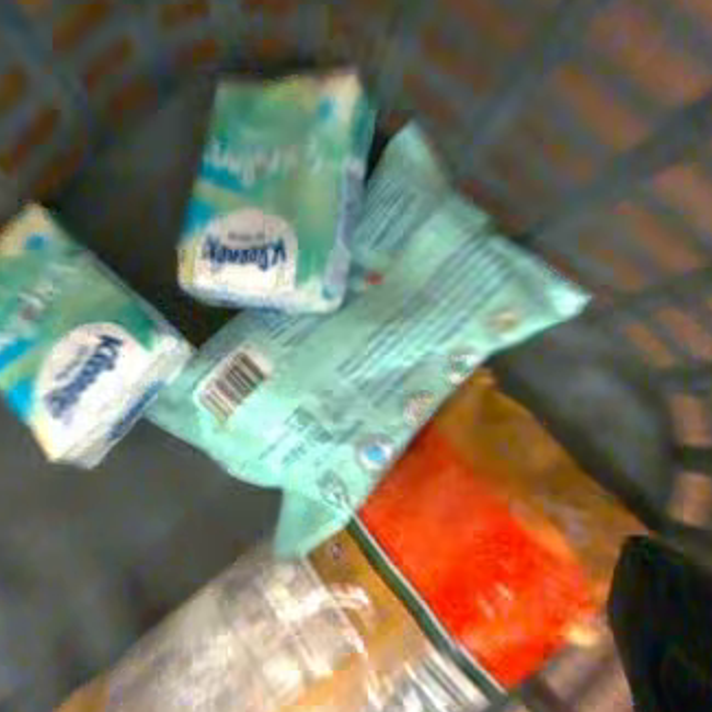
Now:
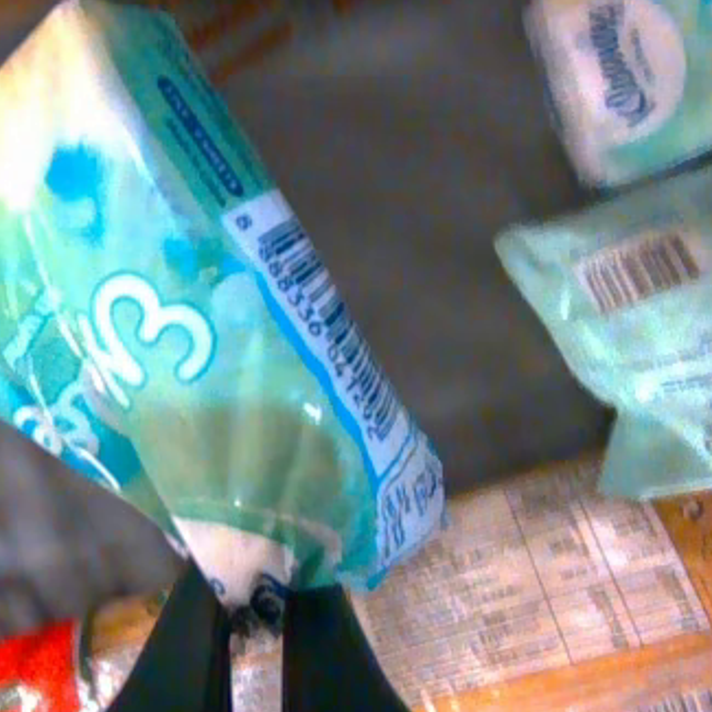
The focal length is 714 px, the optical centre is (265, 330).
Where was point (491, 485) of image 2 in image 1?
[204, 586]
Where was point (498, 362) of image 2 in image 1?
[183, 488]
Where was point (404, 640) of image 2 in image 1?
out of view
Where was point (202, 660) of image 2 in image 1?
on the gripper
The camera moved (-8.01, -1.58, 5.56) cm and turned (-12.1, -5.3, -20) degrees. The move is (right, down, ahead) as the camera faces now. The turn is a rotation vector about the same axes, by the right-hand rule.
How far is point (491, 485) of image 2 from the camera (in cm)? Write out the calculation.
Same point in image 1: (204, 586)
Lens distortion: small
Corrected for the turn = (204, 586) rotated by (12.1, 5.3, 20) degrees = (216, 404)
Parallax in x = 216 − 491 = -275 px
Pixels from centre = 216 − 265 = -49 px
Depth = (focal length × move right − pixels from centre × move ahead) / parallax = (714 × (-8.01) − (-49) × 5.56) / (-275) = (-5719.14 − (-272.44)) / (-275) = -5446.7 / (-275) = 19.8 cm
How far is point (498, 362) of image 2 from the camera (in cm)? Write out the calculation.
Same point in image 1: (183, 488)
Lens distortion: small
Corrected for the turn = (183, 488) rotated by (12.1, 5.3, 20) degrees = (227, 312)
Parallax in x = 227 − 498 = -271 px
Pixels from centre = 227 − 265 = -38 px
Depth = (focal length × move right − pixels from centre × move ahead) / parallax = (714 × (-8.01) − (-38) × 5.56) / (-271) = (-5719.14 − (-211.28)) / (-271) = -5507.86 / (-271) = 20.3 cm
